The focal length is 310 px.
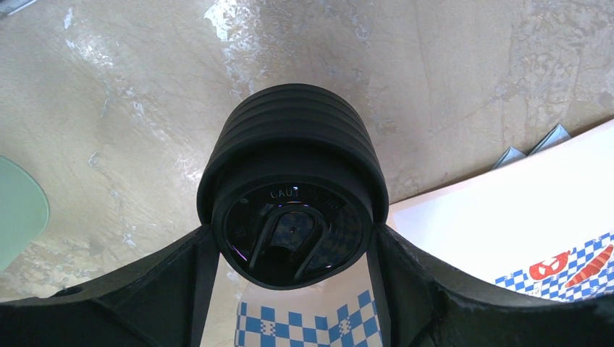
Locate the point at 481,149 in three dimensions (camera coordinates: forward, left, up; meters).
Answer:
(0.315, -0.173, 0.028)

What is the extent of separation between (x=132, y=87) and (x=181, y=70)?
0.040 metres

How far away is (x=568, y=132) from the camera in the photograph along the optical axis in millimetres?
320

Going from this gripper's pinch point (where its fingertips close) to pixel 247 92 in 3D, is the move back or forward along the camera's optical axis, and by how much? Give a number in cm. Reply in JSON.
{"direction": "forward", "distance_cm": 10.4}

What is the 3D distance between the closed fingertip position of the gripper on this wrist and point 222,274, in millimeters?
235

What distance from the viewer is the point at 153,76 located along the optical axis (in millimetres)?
236

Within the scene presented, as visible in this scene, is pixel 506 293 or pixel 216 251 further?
pixel 216 251

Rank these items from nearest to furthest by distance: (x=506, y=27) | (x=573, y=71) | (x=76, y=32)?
(x=76, y=32), (x=506, y=27), (x=573, y=71)

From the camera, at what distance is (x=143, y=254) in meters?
0.318

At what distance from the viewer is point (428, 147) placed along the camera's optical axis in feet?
0.999

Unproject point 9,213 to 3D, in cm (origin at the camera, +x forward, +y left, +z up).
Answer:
(23.9, 23.4, -2.9)

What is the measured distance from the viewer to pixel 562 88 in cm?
29.5

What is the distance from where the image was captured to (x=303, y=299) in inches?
10.53

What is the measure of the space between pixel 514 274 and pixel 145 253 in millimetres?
426

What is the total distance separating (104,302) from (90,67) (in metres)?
0.229

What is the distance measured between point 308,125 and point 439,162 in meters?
0.231

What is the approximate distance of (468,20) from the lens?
252 mm

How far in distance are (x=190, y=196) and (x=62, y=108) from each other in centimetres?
11.9

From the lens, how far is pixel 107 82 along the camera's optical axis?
0.233 meters

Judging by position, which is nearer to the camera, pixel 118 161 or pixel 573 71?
pixel 118 161

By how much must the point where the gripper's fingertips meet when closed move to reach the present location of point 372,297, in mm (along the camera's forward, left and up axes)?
(95, -55, -70)

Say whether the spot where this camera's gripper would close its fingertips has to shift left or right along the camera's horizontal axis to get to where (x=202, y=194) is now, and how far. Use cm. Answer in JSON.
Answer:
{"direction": "left", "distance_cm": 3.9}

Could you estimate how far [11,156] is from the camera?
0.250m

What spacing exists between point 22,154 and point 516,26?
422 millimetres

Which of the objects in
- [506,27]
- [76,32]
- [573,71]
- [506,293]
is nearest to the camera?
[506,293]

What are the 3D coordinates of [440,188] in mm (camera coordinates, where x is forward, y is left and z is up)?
(331, -137, -13)

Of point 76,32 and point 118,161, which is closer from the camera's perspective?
point 76,32
